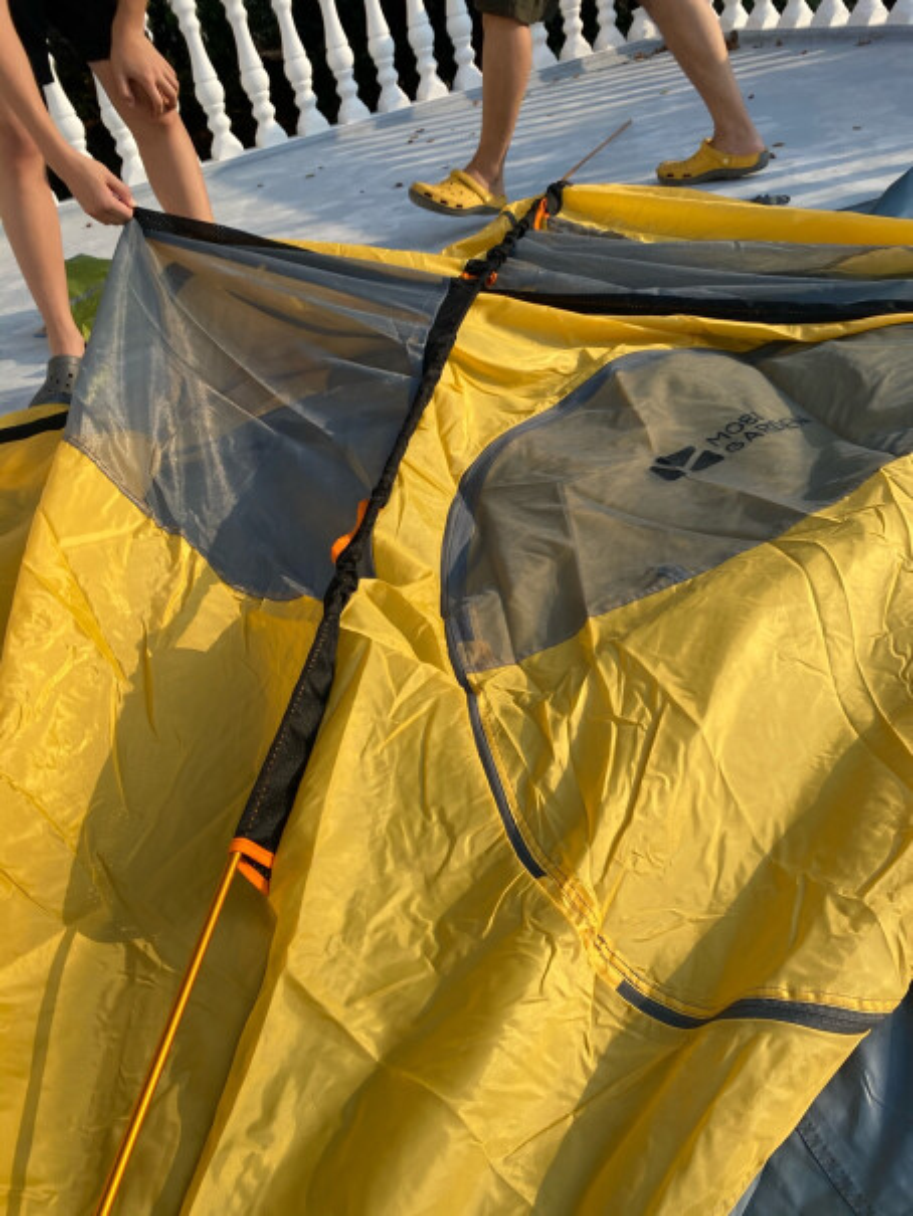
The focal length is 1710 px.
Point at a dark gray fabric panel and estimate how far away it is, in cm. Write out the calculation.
Pixel: (250, 396)
Edges: (242, 248), (270, 597)
Size in the image = sqrt((270 - 242)^2 + (597 - 248)^2) = 350 px
Real size ≈ 53.7 cm
Depth = focal length * real size / size in the image = 1710 * 53.7 / 350 = 262.4 cm
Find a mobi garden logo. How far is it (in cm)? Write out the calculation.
Pixel: (722, 445)
Edges: (650, 471), (809, 419)
Size in the image = sqrt((809 - 650)^2 + (471 - 419)^2) = 167 px
Real size ≈ 23.9 cm
Depth = focal length * real size / size in the image = 1710 * 23.9 / 167 = 244.7 cm
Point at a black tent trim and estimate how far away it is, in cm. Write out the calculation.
Pixel: (350, 565)
Edges: (248, 873), (556, 185)
Size in the image = sqrt((556 - 248)^2 + (873 - 185)^2) = 754 px
Real size ≈ 94.2 cm
Depth = focal length * real size / size in the image = 1710 * 94.2 / 754 = 213.6 cm
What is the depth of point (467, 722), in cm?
214.0
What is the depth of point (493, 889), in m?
2.004
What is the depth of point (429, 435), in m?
2.555
